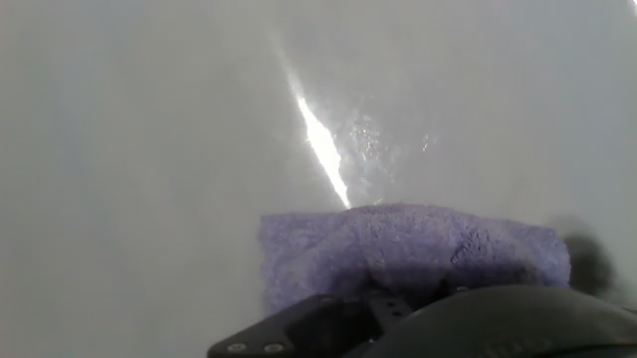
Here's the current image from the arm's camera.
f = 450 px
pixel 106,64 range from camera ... 24 cm
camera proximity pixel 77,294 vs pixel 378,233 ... Pixel 378,233
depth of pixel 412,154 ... 23 cm
